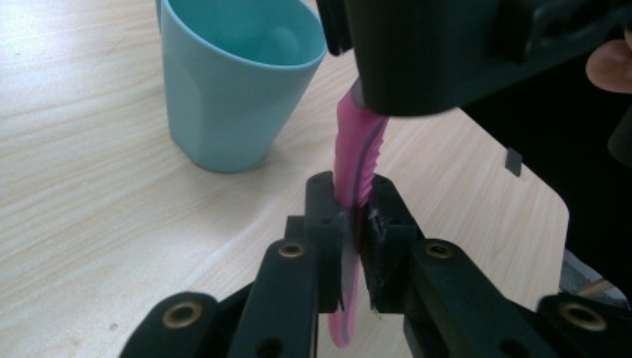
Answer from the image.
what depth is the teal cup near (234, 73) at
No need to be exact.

It's 15 centimeters away.

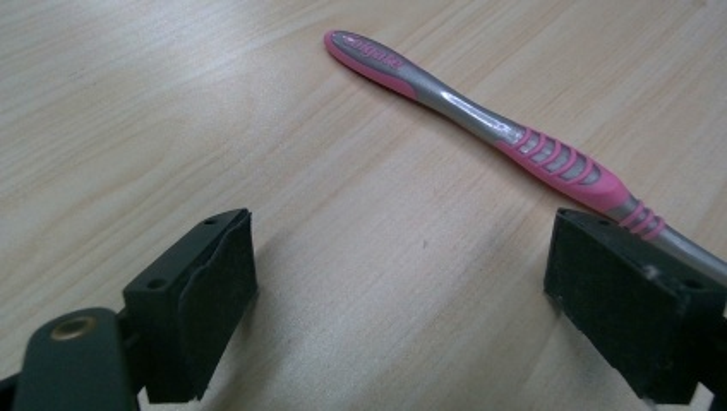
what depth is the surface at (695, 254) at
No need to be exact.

It's 10 centimeters away.

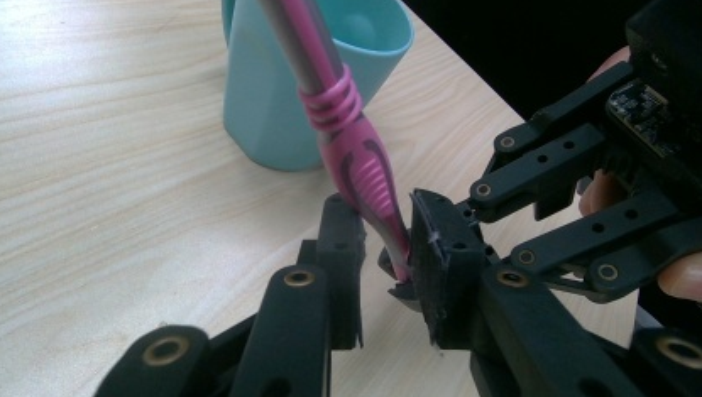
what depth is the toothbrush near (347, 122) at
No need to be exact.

It's 7 centimeters away.

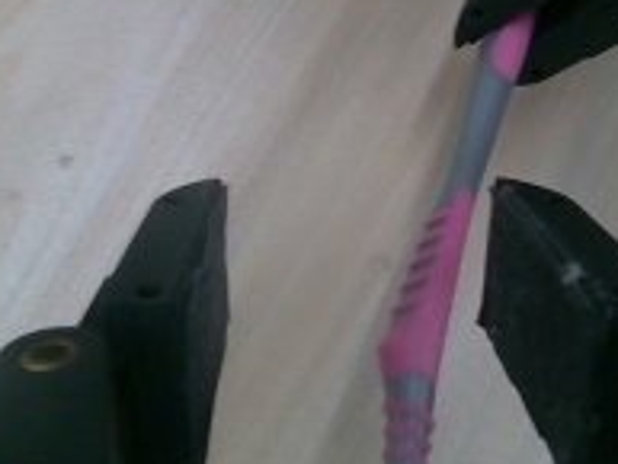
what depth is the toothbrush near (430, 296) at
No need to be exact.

It's 11 centimeters away.

